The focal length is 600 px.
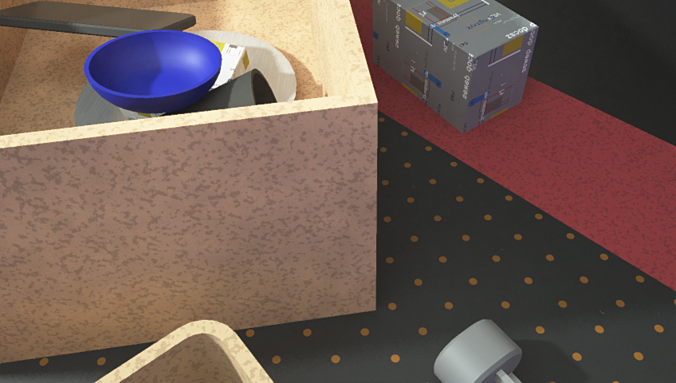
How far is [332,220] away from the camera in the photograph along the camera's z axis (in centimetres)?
31.1

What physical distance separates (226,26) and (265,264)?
1.137 feet

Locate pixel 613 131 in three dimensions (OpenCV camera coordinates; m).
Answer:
(0.221, -0.048, 0.484)

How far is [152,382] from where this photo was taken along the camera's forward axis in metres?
0.294

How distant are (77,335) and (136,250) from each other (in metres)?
0.091

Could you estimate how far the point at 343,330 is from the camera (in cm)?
37.5

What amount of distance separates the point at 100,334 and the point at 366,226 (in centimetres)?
17.7

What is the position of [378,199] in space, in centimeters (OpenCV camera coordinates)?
(3.0, 0.6, 44.5)

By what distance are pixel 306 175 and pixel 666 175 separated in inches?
12.16

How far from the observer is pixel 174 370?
11.81 inches

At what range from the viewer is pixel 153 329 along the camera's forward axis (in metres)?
0.365

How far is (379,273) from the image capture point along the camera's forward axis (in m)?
0.402

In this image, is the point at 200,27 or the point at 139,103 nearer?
the point at 139,103

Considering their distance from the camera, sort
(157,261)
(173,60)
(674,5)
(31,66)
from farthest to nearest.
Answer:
(674,5), (31,66), (173,60), (157,261)

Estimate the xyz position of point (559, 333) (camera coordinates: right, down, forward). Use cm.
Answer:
(13.5, 8.6, 36.8)

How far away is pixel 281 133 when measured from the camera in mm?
263

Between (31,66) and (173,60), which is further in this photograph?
(31,66)

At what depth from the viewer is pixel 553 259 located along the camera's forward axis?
0.404 meters

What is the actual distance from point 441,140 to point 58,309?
0.990ft

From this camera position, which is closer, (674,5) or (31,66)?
(31,66)

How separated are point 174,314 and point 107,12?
281mm

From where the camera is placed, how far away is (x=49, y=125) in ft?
1.681

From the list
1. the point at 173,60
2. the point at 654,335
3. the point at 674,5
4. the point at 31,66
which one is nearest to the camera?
the point at 654,335
